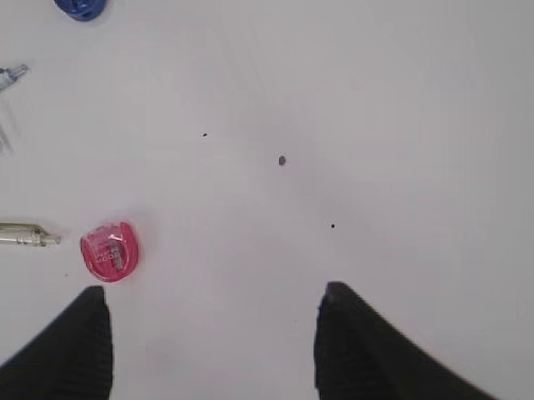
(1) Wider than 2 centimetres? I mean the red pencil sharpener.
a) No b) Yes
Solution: b
